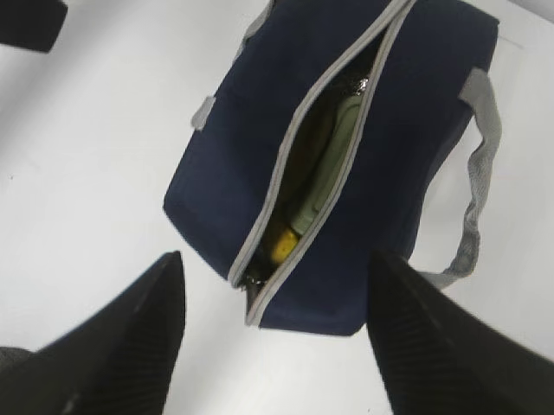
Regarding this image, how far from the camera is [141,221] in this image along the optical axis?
449 mm

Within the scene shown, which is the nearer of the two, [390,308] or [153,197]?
[390,308]

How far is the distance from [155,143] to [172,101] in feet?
0.164

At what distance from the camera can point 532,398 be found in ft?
0.188

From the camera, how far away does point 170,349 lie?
0.345 feet

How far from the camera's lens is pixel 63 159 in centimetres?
47.2

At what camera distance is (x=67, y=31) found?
504 millimetres

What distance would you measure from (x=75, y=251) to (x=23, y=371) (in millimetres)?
424

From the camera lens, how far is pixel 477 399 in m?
0.060

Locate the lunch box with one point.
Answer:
(333, 165)

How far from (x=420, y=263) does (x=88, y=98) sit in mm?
398

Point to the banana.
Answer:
[285,246]

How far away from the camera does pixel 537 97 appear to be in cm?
42.6

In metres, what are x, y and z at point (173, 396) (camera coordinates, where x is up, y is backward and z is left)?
(-0.200, -0.417, 0.103)

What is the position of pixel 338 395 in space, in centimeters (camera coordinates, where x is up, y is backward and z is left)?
(-19.1, -40.0, -5.5)

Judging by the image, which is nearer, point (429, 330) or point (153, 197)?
point (429, 330)

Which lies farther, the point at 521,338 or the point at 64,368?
the point at 521,338

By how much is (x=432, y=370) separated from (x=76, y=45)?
0.538 meters

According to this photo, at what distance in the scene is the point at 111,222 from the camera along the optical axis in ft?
1.485
